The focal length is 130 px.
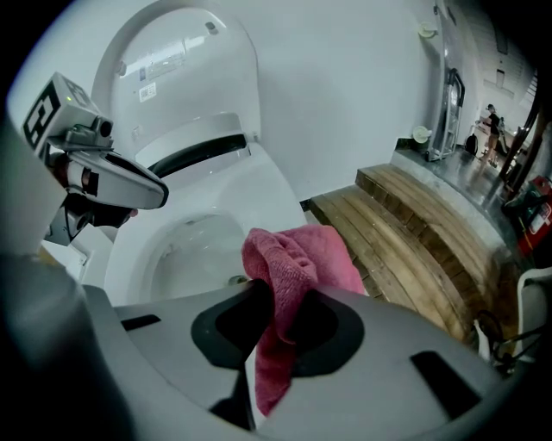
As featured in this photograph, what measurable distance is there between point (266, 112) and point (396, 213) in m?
0.77

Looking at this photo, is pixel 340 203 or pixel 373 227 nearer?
pixel 373 227

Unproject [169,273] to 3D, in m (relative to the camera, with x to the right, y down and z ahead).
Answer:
(-0.317, 0.167, 0.297)

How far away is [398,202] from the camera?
1.708 feet

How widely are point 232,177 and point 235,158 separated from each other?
0.05m

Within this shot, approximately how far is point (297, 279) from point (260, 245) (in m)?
0.04

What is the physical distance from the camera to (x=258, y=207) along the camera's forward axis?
7.66 inches

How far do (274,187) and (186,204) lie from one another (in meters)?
0.18

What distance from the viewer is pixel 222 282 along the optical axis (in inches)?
14.98

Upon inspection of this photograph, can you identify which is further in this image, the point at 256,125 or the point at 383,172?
the point at 383,172

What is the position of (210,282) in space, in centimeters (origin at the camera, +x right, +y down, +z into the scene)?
(-21.5, 21.1, 35.9)

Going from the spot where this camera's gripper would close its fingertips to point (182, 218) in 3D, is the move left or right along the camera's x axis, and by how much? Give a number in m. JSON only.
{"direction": "left", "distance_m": 0.184}

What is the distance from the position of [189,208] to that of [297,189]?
1.791 feet

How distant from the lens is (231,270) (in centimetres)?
38.9

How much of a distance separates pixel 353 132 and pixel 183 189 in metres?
0.75

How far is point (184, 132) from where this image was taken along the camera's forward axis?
25.2cm

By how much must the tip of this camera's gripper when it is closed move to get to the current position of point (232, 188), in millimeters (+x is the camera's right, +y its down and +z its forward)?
(-78, -106, 126)

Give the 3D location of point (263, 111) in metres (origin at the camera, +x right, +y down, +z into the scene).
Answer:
(-0.051, -0.376, 0.388)

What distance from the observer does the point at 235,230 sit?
1.176 feet

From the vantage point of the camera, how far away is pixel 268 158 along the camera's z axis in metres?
0.26

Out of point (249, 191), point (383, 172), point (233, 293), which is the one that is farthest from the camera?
point (383, 172)

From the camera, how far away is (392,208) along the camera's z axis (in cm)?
55.7

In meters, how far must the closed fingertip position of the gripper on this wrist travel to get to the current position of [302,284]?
0.04

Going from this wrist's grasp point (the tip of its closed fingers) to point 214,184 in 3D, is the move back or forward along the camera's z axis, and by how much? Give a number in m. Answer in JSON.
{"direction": "forward", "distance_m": 0.135}

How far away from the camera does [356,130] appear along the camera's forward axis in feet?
1.74

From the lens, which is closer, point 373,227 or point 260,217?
point 260,217

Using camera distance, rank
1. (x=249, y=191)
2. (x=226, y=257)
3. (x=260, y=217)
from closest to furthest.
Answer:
(x=260, y=217), (x=249, y=191), (x=226, y=257)
